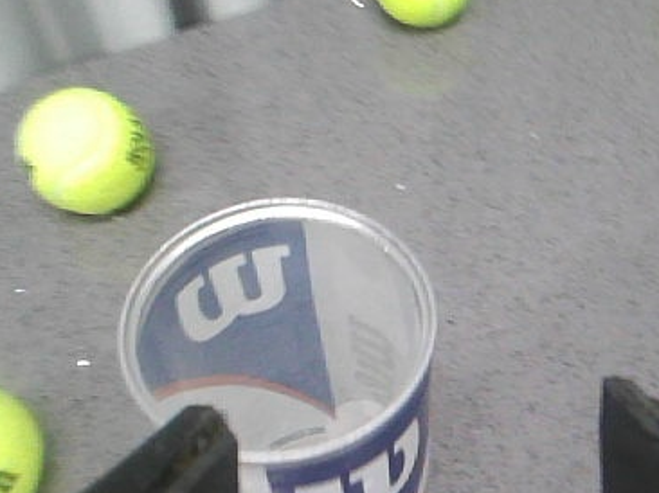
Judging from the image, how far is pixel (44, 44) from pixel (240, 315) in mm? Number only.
425
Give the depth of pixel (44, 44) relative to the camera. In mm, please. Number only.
613
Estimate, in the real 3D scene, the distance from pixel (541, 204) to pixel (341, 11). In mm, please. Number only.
220
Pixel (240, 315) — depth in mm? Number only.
253
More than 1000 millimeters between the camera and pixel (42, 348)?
No.
